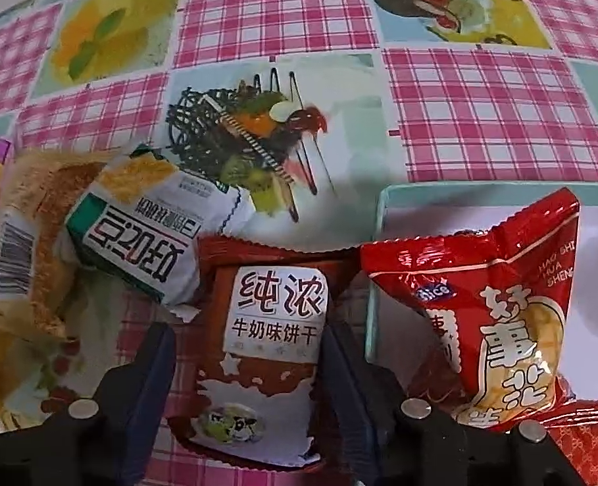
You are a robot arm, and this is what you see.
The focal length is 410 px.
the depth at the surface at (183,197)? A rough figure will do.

Roughly 149 millimeters

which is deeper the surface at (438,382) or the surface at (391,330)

The surface at (391,330)

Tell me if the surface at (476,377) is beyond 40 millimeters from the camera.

Yep

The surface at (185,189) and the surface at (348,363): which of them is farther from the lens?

The surface at (185,189)

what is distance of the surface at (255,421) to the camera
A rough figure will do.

Roughly 115 millimeters

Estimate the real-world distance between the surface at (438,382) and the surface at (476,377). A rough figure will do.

Roughly 18 millimeters

